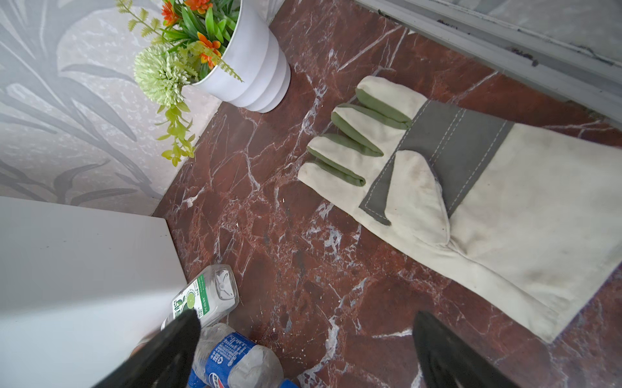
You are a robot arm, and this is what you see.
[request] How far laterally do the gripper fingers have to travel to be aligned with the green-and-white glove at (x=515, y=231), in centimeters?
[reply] Estimate: 16.4 cm right.
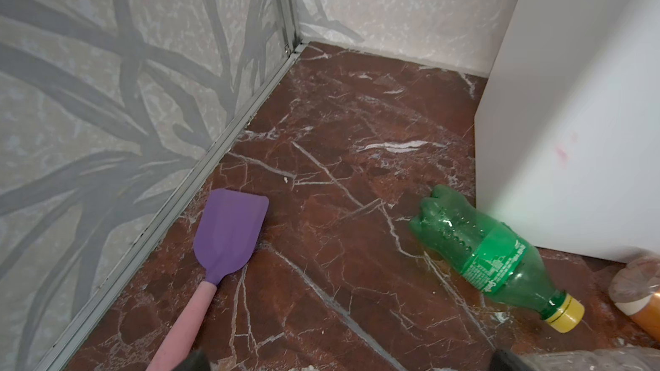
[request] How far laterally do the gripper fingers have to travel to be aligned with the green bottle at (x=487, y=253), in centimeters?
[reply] Estimate: 12.5 cm right.
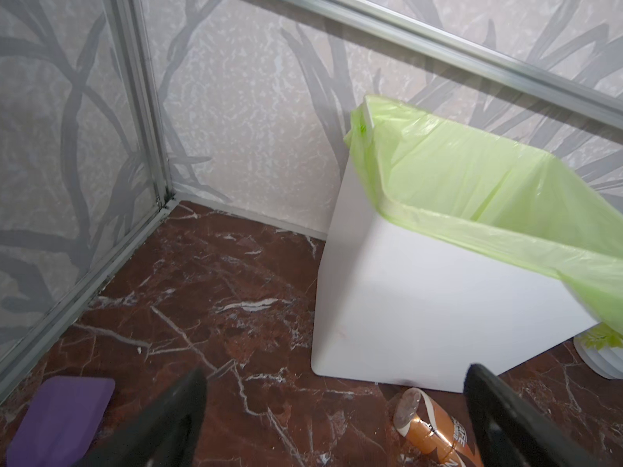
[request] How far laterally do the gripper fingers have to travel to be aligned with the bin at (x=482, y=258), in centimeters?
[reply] Estimate: 11.4 cm right.
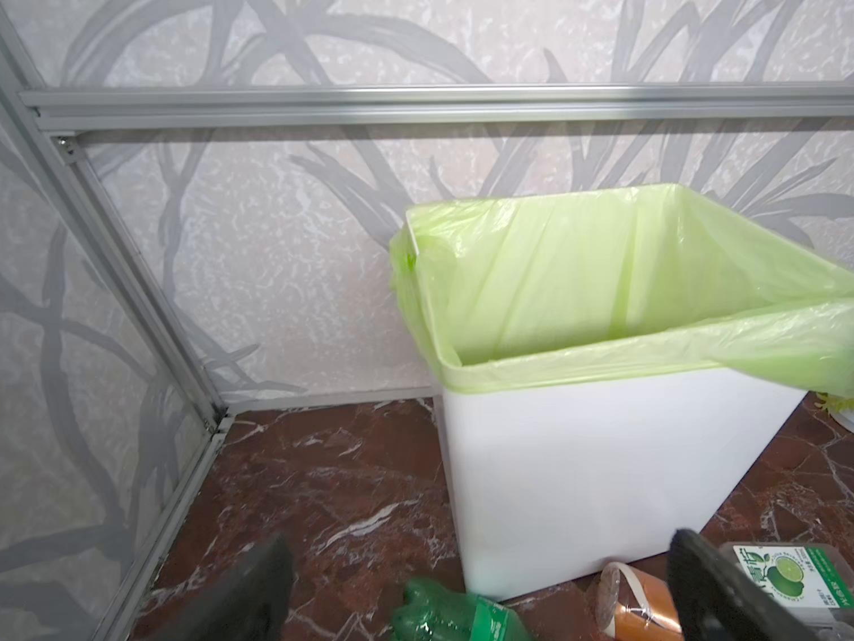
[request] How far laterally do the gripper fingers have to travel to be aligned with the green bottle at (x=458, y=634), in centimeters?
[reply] Estimate: 1.7 cm left.
